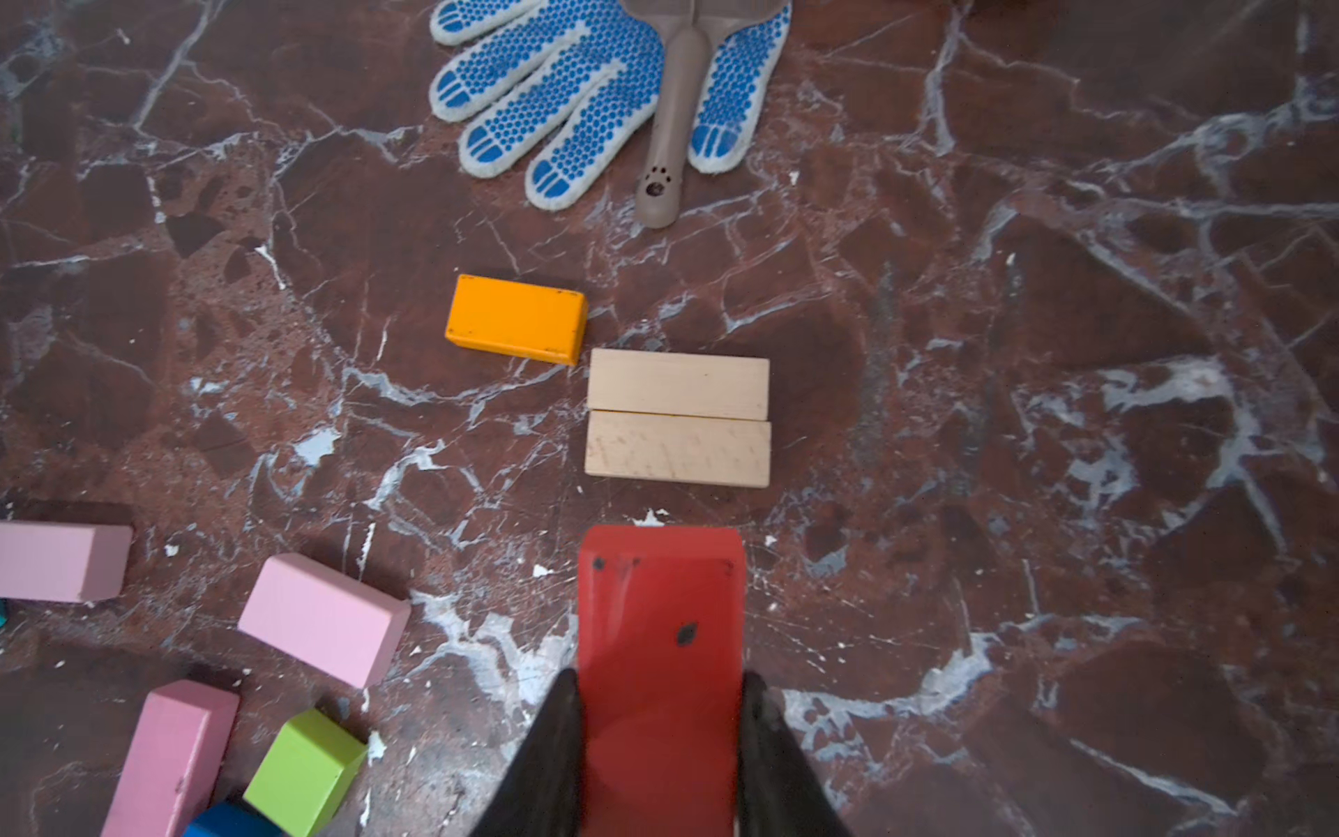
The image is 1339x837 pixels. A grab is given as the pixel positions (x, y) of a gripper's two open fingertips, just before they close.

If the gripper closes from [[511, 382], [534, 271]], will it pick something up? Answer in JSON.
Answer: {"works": true}

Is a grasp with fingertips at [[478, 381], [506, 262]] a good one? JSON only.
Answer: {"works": true}

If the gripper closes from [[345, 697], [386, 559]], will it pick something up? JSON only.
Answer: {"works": true}

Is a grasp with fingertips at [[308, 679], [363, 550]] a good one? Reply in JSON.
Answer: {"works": true}

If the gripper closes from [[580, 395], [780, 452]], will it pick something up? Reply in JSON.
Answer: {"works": true}

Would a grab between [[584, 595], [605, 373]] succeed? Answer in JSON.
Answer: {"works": false, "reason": "finger_hits_object"}

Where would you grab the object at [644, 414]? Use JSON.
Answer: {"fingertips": [[672, 509], [683, 335]]}

